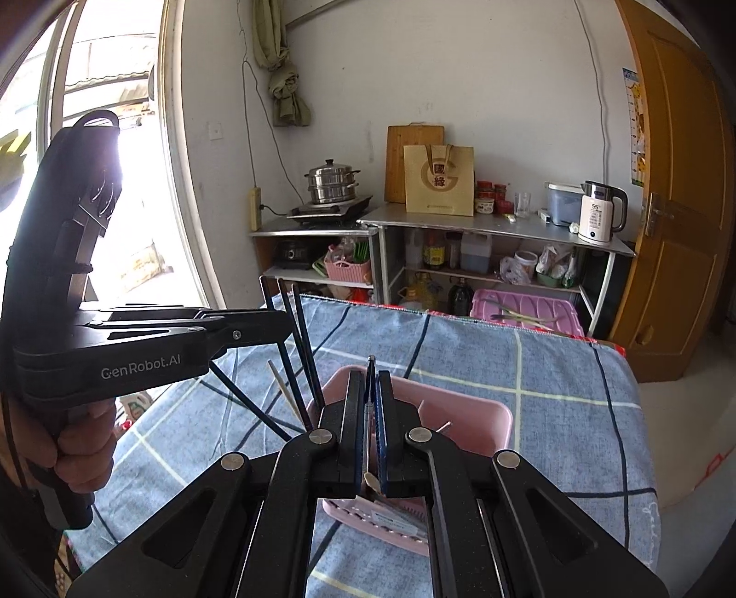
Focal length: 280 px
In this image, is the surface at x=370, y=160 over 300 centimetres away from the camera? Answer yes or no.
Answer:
No.
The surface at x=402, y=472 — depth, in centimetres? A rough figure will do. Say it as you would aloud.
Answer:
Seven centimetres.
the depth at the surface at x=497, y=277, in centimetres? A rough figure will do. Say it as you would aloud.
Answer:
One hundred thirty-four centimetres.
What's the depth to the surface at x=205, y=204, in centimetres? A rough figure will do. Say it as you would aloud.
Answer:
One hundred thirteen centimetres.
